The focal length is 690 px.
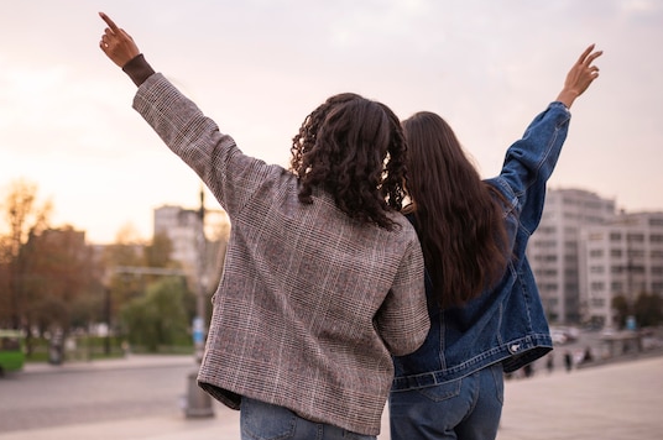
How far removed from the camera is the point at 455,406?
2.12 metres

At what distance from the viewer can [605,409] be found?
9582 mm

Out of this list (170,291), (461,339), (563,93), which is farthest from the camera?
(170,291)

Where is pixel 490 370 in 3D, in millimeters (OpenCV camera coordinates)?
(519, 490, 2233)

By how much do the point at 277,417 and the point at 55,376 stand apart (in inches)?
1265

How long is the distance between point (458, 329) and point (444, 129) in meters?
0.65

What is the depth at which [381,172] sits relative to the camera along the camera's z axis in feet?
6.05

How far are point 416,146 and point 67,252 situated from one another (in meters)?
44.7

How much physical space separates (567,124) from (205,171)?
4.56 feet

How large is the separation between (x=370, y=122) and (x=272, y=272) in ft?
1.54

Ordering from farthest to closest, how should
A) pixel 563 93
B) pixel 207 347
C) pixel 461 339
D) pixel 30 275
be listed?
pixel 30 275 > pixel 563 93 > pixel 461 339 > pixel 207 347

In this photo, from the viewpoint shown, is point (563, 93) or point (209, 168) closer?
point (209, 168)

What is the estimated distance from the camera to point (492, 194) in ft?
7.36

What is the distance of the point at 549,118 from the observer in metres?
2.47

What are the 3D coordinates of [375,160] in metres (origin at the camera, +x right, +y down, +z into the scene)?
(0.12, -0.16, 1.80)

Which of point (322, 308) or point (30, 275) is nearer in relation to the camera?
point (322, 308)

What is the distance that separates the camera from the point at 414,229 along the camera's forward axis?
207 cm

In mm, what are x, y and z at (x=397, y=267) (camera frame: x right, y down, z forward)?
(175, 126, 1814)

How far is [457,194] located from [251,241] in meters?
0.71

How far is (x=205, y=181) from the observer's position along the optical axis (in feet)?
6.00

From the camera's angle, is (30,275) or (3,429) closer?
(3,429)

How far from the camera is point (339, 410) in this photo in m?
1.74

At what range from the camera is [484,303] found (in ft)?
7.34
